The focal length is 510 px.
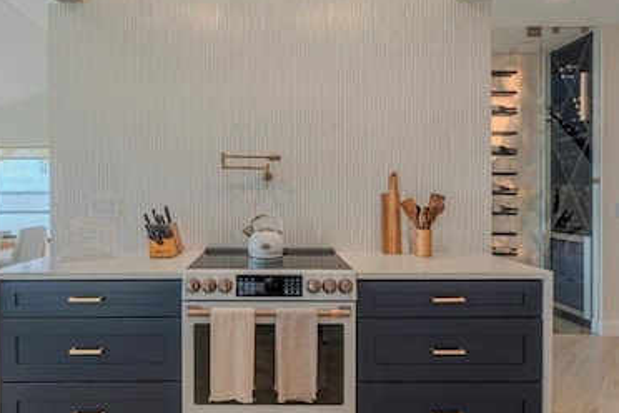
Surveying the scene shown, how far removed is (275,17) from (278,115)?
1.77 ft

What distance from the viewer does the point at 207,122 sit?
2784 mm

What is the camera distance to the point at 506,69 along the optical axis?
4996 millimetres

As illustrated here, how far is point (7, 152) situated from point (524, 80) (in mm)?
6929

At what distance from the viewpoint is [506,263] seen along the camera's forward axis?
2.51 m

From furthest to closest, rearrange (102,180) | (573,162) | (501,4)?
(573,162)
(501,4)
(102,180)

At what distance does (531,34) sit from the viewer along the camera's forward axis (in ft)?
14.7

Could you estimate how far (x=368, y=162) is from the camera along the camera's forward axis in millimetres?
2850

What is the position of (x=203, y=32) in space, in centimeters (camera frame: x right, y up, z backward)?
(-59, 97, -277)

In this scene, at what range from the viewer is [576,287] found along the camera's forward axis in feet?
15.5

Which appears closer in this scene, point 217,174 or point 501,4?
point 217,174

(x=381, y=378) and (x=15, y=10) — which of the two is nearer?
(x=381, y=378)

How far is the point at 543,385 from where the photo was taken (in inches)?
89.3

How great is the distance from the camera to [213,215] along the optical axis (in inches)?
110

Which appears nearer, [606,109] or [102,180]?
[102,180]

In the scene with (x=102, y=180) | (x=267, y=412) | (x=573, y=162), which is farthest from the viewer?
(x=573, y=162)

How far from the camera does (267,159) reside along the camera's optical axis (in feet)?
9.10

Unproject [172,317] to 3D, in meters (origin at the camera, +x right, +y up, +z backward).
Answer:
(-0.59, -0.47, -2.14)

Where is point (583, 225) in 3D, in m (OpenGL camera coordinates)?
(2.36, -0.16, -4.62)

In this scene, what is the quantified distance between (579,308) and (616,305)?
298 millimetres

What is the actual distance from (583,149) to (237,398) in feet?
12.6

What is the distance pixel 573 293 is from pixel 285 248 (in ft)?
10.7

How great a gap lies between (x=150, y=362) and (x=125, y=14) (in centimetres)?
186
